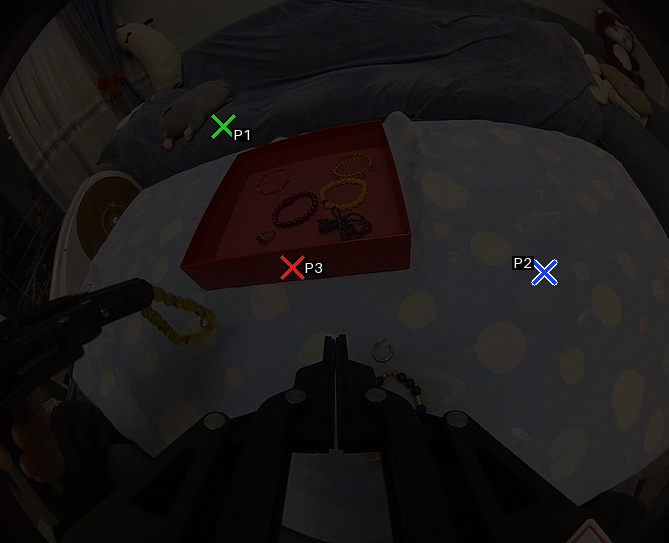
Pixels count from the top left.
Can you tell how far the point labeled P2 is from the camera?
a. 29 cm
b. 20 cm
b

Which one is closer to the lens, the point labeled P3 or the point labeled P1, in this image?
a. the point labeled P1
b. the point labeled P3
b

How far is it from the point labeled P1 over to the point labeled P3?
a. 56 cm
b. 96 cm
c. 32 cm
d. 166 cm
b

